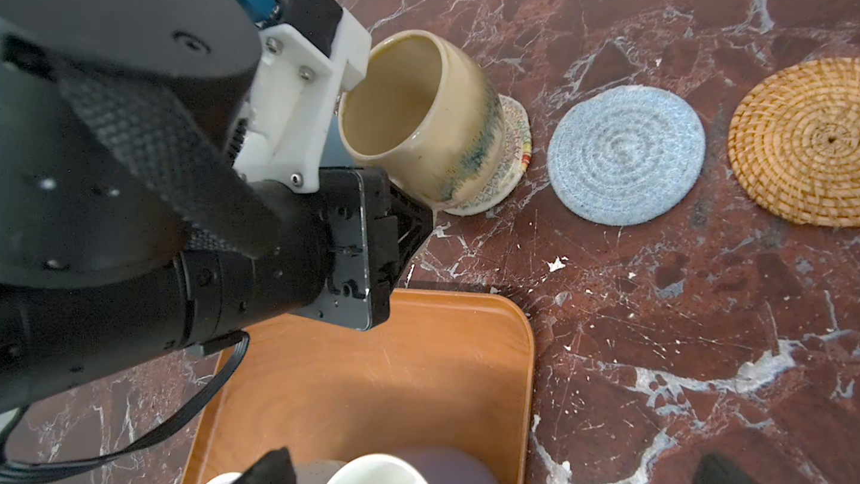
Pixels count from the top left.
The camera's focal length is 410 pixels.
How far would my fingertips travel in a straight line to get to the grey woven coaster at (627, 153) (cm)?
=> 24.4cm
Work out how far the gripper fingertips are from the rattan coaster at (842, 141). In cm, please.
=> 27.6cm
